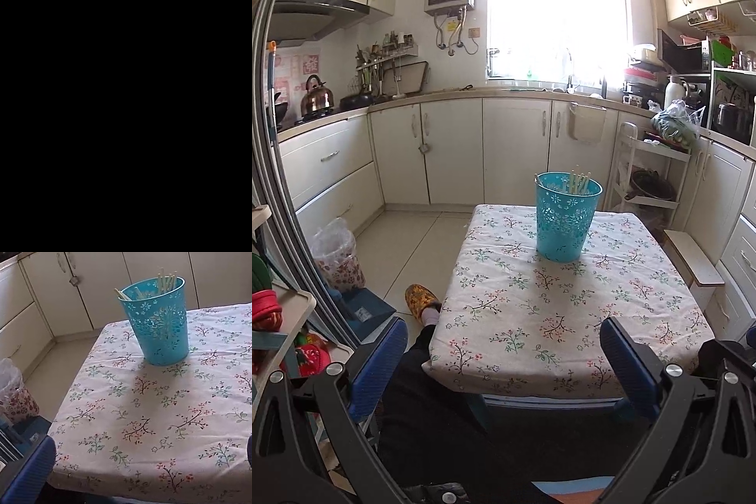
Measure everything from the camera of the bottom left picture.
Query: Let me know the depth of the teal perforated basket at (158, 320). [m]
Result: Approx. 0.429 m.
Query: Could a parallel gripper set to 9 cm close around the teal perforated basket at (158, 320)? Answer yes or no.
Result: No.
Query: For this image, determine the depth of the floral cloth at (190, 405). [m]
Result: Approx. 0.394 m.
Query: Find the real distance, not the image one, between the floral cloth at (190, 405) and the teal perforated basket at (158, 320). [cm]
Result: Approx. 16.3 cm.
